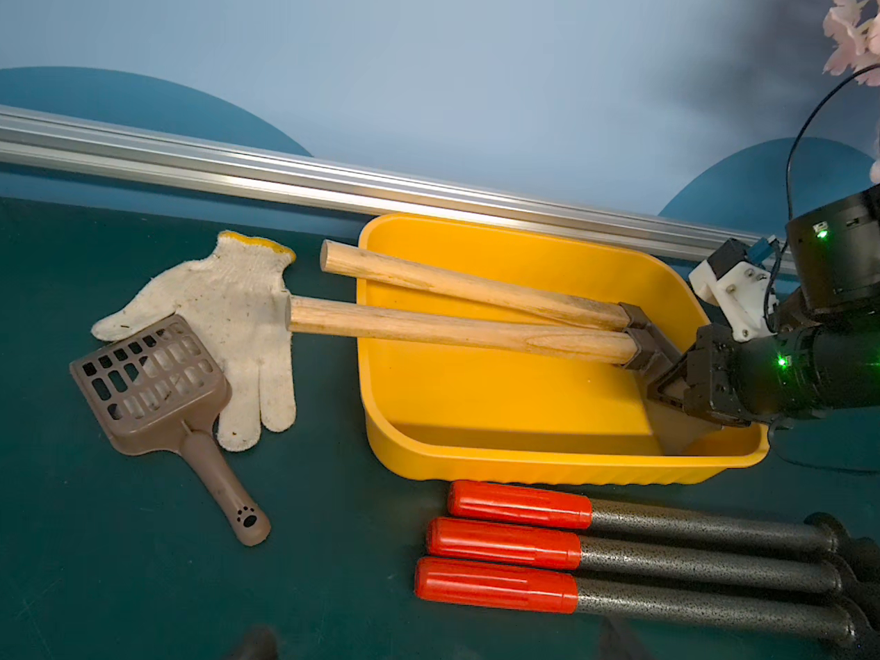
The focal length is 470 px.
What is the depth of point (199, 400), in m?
0.332
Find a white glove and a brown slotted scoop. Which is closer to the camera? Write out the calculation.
White glove: pixel (227, 290), depth ≈ 41.1 cm
Brown slotted scoop: pixel (153, 383), depth ≈ 32.9 cm
Depths: 32.9 < 41.1
Closer to the camera: brown slotted scoop
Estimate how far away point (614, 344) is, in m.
0.455
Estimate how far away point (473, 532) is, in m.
0.327
